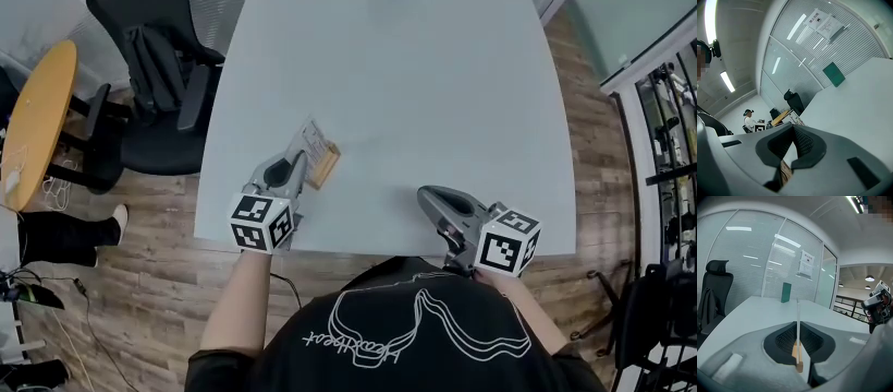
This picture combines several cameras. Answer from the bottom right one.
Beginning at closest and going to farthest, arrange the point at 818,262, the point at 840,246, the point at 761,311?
the point at 761,311 < the point at 818,262 < the point at 840,246

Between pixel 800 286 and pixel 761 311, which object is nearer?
pixel 761 311

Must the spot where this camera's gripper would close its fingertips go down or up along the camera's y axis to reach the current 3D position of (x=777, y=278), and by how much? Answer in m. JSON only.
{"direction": "up", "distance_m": 0.300}

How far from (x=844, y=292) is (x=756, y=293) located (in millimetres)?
6867

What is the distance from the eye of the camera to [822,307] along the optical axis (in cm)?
75.3

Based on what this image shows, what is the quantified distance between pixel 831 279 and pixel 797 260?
1.353 meters

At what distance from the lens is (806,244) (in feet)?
3.218

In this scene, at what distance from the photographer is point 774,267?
2.721ft

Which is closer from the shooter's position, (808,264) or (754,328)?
(754,328)

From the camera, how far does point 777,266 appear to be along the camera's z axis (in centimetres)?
83.9

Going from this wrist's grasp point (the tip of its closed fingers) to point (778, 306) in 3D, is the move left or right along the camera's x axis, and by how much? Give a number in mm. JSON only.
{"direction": "left", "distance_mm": 184}

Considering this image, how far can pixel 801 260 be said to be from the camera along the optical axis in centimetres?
99.6

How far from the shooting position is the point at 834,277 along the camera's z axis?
1.700 m

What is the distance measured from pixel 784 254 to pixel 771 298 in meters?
0.740

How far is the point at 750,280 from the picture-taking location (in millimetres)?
714

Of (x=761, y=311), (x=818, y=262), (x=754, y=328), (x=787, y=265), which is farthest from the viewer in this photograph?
(x=818, y=262)

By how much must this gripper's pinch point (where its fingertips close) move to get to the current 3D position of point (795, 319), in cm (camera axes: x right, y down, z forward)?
(-1.3, 12.3, 27.3)

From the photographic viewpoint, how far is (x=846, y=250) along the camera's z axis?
4.722 feet

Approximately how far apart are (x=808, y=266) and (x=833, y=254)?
1.368m

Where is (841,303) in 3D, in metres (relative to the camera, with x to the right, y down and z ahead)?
(1.874, 0.411, 1.940)

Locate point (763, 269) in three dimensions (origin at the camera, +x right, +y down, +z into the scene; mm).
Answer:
(-470, -362, 763)

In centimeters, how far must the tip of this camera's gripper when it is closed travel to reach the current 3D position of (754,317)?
33.8

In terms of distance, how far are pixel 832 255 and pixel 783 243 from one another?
5.547 feet

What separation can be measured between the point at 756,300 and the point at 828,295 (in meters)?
1.815

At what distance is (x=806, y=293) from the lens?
1175mm

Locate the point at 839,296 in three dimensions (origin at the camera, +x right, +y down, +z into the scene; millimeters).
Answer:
(1697, 102, 1830)

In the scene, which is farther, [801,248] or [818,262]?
[818,262]
